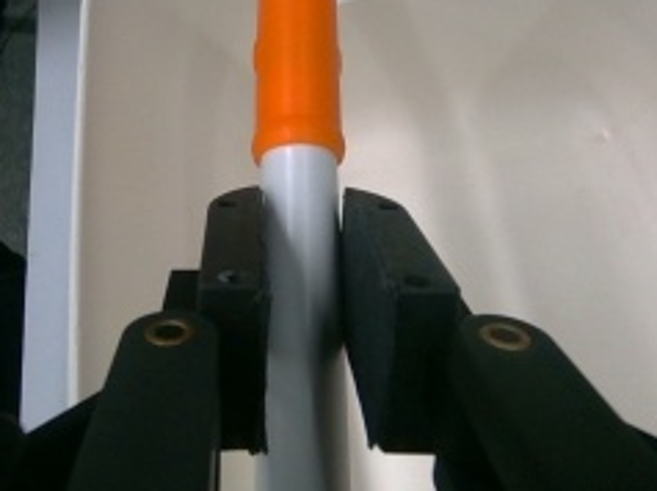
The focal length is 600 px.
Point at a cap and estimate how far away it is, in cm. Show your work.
Pixel: (296, 56)
Edge pixels: (255, 57), (338, 57)
Apparent size = 338 - 255 = 83 px
Real size ~ 1.7 cm
Depth = focal length * real size / apparent size = 600 * 1.7 / 83 = 12.3 cm
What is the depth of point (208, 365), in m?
0.06
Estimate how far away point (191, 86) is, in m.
0.20
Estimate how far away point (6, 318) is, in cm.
42.4
